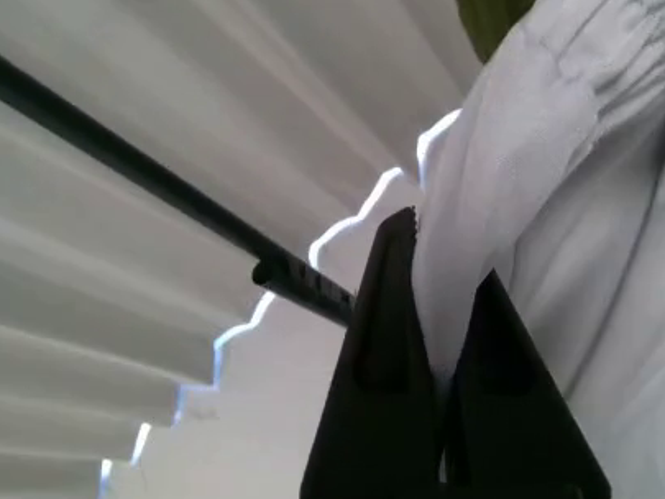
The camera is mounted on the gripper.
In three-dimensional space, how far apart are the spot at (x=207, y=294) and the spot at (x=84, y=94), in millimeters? approximately 597 mm
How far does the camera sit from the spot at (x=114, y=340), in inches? approximately 51.5 in
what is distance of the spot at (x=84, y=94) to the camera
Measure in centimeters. approximately 97.3 cm
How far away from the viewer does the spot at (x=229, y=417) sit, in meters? approximately 1.448 m
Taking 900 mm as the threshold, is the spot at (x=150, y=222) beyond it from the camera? yes
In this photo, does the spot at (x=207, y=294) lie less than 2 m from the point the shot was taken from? yes
